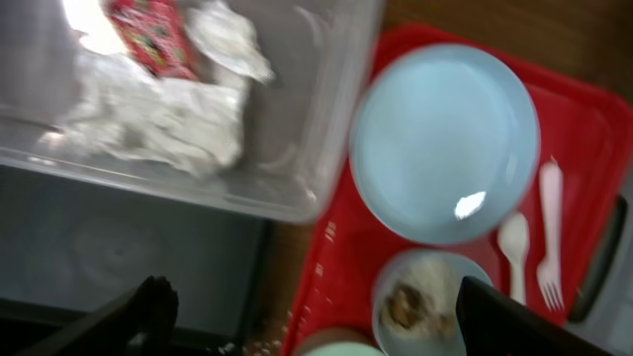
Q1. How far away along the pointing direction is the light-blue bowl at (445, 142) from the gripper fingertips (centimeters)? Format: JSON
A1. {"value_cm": 22.9}

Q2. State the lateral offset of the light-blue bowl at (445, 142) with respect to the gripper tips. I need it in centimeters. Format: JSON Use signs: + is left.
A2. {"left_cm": -12.7}

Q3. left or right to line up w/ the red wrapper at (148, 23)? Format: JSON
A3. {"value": "left"}

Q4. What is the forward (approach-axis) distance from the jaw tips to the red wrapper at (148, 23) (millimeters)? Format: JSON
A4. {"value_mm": 200}

